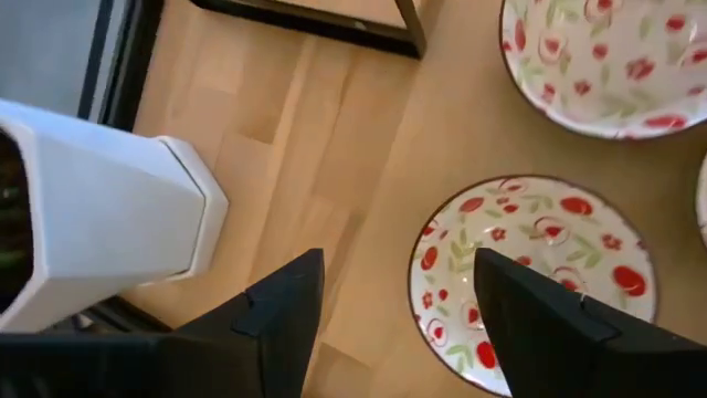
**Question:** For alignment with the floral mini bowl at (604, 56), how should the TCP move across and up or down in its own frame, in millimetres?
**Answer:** To center the floral mini bowl at (604, 56) on the tool axis, the gripper moves 136 millimetres to the right and 65 millimetres up.

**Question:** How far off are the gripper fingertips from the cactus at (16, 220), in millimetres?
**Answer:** Right now, the cactus at (16, 220) is 207 millimetres from the gripper tips.

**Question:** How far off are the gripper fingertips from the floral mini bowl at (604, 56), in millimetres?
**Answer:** Right now, the floral mini bowl at (604, 56) is 199 millimetres from the gripper tips.

